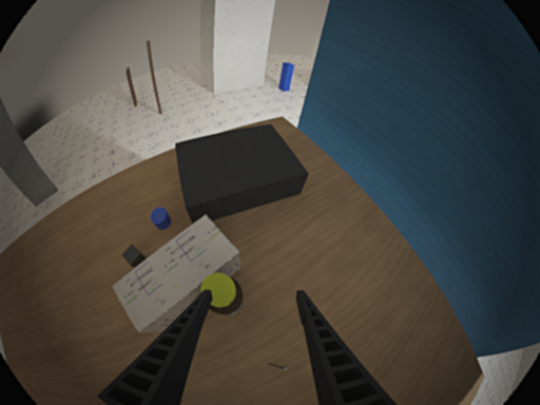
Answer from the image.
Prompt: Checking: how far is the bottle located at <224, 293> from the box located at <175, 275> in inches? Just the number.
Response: 3.4

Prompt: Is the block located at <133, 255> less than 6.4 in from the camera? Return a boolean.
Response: False

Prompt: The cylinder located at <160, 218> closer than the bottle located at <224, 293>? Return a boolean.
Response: False

